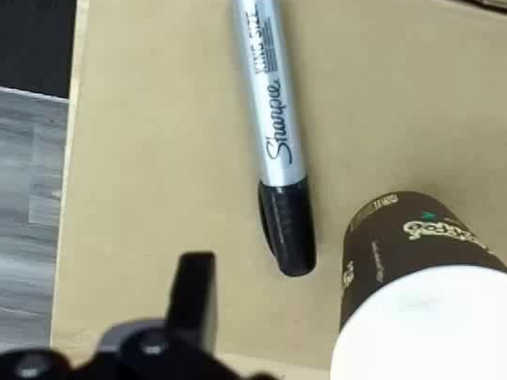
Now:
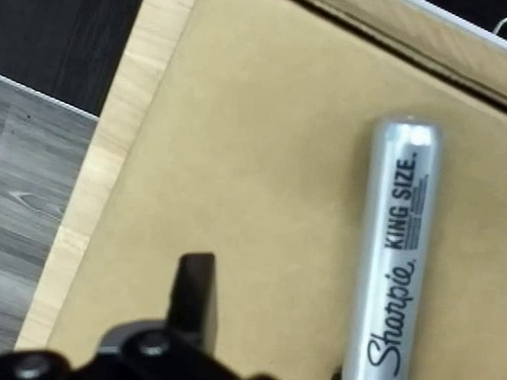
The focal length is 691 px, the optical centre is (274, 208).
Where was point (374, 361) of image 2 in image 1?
[273, 156]
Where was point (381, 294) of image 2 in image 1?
[264, 107]
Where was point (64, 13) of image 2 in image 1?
[60, 21]
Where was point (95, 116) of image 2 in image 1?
hidden
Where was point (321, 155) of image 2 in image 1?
[206, 27]
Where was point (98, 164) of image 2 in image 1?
[79, 92]
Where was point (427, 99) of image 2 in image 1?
out of view
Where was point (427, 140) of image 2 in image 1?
out of view
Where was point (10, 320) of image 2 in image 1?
hidden
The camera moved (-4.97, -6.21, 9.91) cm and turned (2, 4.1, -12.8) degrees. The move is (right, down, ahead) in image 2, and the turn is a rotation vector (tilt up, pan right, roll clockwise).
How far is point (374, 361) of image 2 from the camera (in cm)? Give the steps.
Match in image 1: (273, 156)
Lens distortion: small
Corrected for the turn = (273, 156) rotated by (-2, -4.1, 12.8) degrees = (233, 175)
Parallax in y = 175 - 361 = -186 px
Pixels from centre = 175 - 208 = -33 px
Depth = (focal length * move down - pixels from centre * move ahead) / parallax = (691 * (-6.21) - (-33) * 9.91) / (-186) = (-4291.11 - (-327.03)) / (-186) = -3964.08 / (-186) = 21.3 cm
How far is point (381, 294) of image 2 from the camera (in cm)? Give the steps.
Match in image 1: (264, 107)
Lens distortion: small
Corrected for the turn = (264, 107) rotated by (-2, -4.1, 12.8) degrees = (235, 126)
Parallax in y = 126 - 294 = -168 px
Pixels from centre = 126 - 208 = -82 px
Depth = (focal length * move down - pixels from centre * move ahead) / parallax = (691 * (-6.21) - (-82) * 9.91) / (-168) = (-4291.11 - (-812.62)) / (-168) = -3478.49 / (-168) = 20.7 cm
